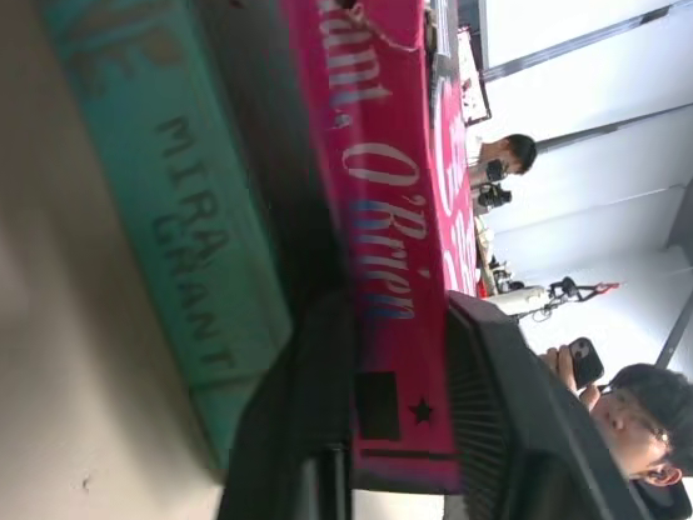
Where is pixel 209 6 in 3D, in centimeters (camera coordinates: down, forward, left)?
(-4.5, 8.8, 2.4)

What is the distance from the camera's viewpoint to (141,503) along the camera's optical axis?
97mm

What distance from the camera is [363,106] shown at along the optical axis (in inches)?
3.33

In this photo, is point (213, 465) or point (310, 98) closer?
point (310, 98)

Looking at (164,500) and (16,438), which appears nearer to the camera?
(16,438)

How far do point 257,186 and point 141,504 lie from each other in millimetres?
67

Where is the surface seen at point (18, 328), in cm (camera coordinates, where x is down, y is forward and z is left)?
(1.1, 8.1, 5.4)

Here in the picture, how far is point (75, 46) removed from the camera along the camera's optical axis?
0.10 meters

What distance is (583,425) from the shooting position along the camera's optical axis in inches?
2.50

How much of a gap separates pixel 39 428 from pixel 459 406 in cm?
6.9

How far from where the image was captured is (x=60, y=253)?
0.09 meters

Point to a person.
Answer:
(649, 425)

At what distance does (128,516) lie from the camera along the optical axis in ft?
0.31

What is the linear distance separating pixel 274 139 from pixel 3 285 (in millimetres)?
52

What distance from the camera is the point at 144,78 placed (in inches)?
3.69

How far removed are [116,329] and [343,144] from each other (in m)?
0.06

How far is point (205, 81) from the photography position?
0.09m
